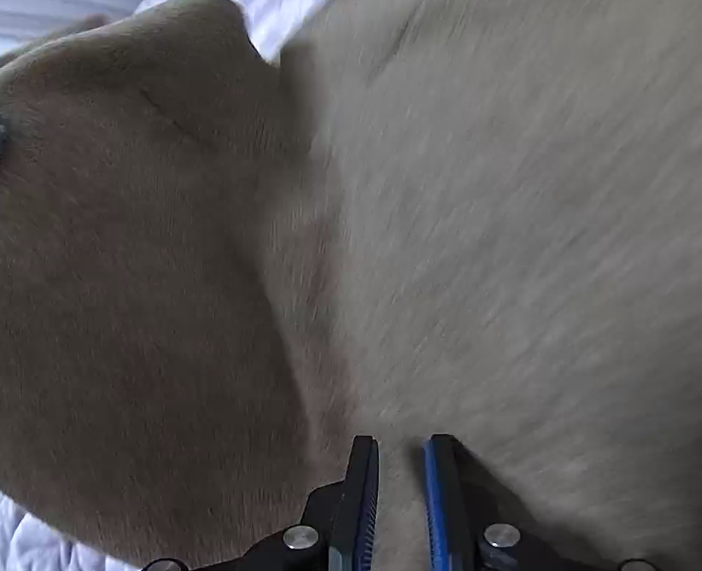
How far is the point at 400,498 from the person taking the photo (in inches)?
3.83

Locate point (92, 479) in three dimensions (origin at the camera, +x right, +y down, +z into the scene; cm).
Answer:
(-7.1, 4.9, 9.8)

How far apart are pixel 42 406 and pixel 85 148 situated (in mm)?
79

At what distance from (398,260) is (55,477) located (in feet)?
0.356

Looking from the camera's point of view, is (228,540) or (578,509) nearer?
(578,509)

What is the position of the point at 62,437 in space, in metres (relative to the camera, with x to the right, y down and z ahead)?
(-0.078, 0.037, 0.097)

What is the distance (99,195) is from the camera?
0.123 meters

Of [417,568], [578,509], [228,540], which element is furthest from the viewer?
[228,540]

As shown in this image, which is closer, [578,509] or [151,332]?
[578,509]

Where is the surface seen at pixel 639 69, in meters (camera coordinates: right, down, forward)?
(0.064, -0.052, 0.080)

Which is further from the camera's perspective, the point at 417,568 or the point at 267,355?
the point at 267,355

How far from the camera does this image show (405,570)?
0.299 ft

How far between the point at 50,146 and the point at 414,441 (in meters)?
0.140

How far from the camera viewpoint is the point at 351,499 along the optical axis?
0.082 m

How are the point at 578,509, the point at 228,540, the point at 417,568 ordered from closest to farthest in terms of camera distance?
the point at 578,509, the point at 417,568, the point at 228,540

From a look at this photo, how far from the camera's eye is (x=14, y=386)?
0.304ft

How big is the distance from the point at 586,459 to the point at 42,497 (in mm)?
131

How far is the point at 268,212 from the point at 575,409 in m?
0.110

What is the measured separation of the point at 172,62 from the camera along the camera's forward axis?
0.139m

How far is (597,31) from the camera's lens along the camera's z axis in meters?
0.088

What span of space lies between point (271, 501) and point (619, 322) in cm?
10.5

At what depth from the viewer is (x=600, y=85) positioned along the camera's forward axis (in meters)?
0.085

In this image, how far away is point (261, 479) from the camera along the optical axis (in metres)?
0.122
